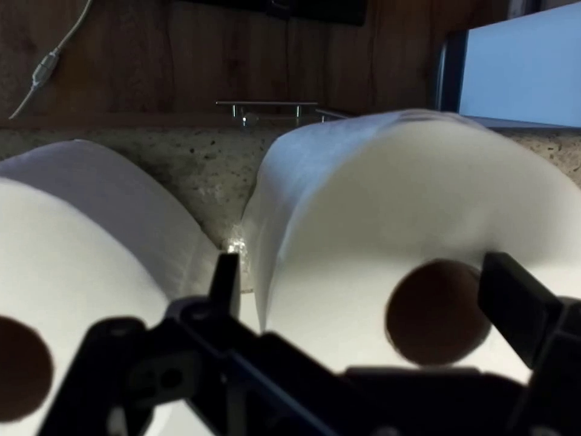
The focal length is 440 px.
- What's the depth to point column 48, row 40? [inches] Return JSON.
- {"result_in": 39.8}
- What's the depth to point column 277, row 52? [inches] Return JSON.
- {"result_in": 42.0}
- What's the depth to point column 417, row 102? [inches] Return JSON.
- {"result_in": 44.9}
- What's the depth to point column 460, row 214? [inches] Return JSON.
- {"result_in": 6.0}
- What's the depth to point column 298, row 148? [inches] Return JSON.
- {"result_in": 7.8}
